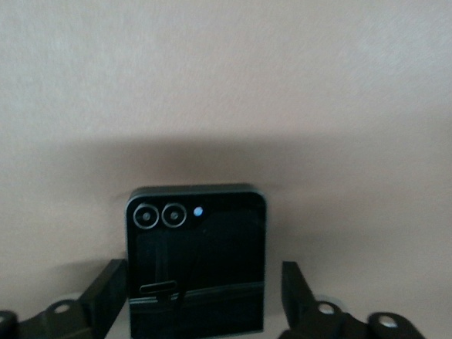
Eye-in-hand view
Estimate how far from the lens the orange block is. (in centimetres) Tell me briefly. I can't spot any orange block.
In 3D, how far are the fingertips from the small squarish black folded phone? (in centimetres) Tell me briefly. I'd put it at 1.9 centimeters.
